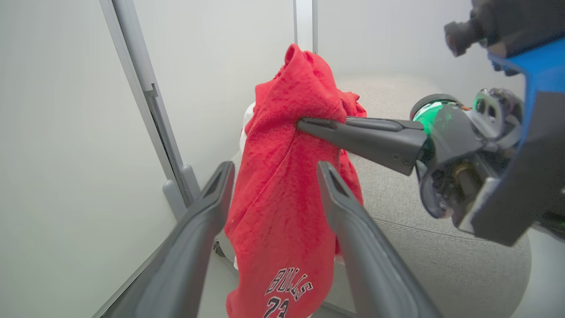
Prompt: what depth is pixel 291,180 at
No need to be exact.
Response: about 16cm

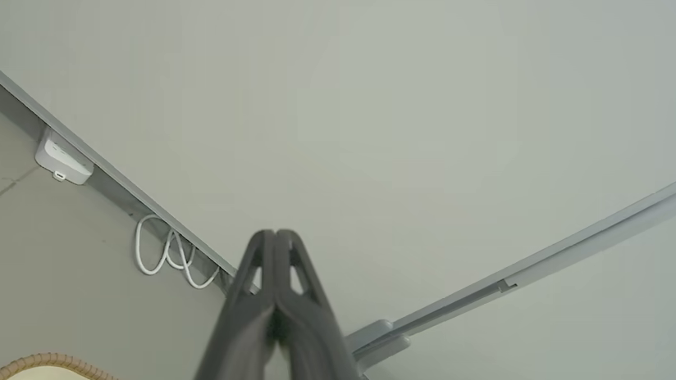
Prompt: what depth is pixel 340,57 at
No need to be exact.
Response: about 61cm

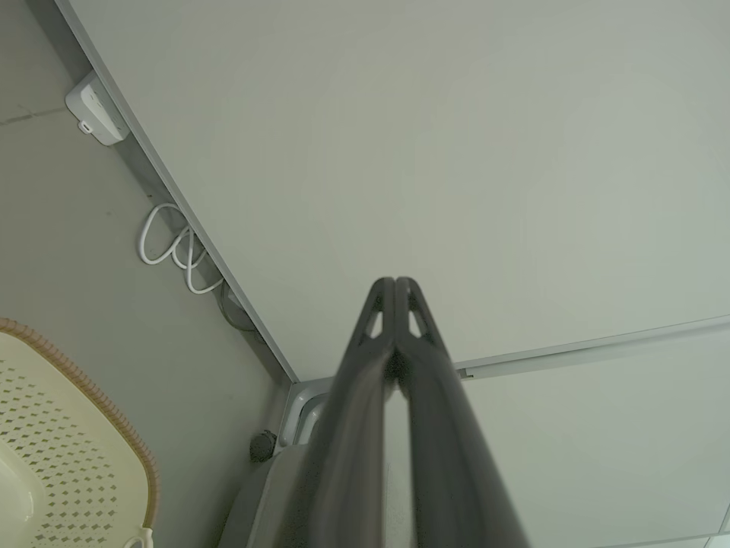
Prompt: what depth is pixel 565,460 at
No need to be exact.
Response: about 106cm

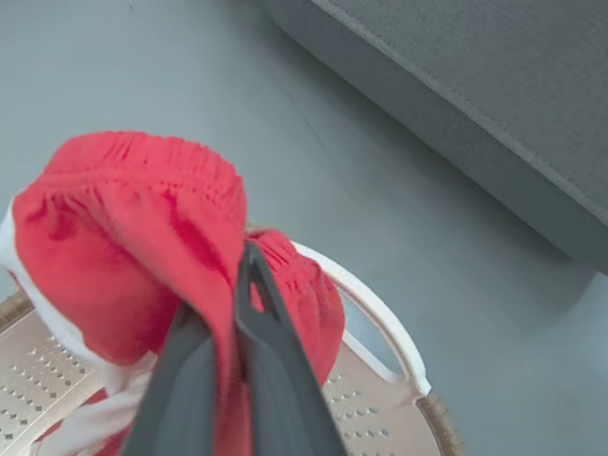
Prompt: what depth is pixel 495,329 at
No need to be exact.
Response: about 44cm

